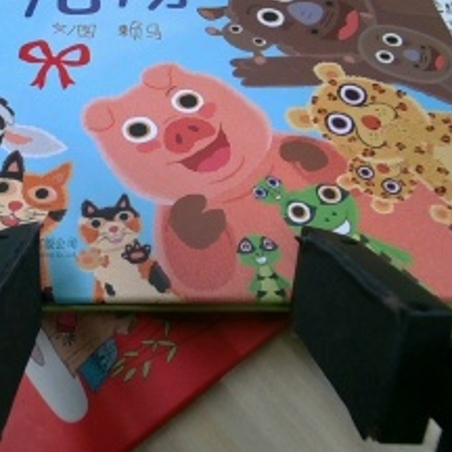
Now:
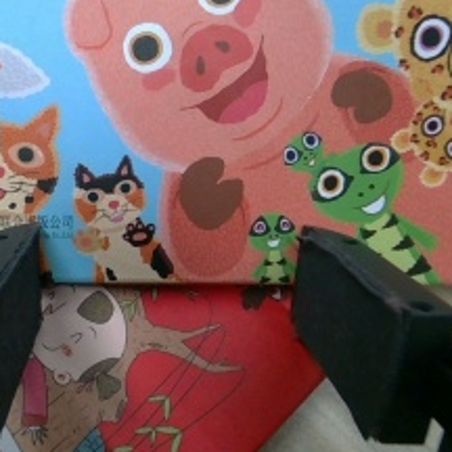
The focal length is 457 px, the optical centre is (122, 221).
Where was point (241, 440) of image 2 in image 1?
[226, 359]
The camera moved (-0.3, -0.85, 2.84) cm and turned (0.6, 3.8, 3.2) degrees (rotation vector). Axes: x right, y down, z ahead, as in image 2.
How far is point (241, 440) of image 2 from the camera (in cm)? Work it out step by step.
In image 1: (226, 359)
Lens distortion: small
Corrected for the turn = (226, 359) rotated by (-0.6, -3.8, -3.2) degrees = (202, 357)
Shift in y = 357 - 440 = -83 px
Pixels from centre = 357 - 221 = 136 px
Depth = (focal length × move down - pixels from centre × move ahead) / shift = (457 × (-0.85) - 136 × 2.84) / (-83) = (-388.45 - 386.24) / (-83) = -774.69 / (-83) = 9.3 cm
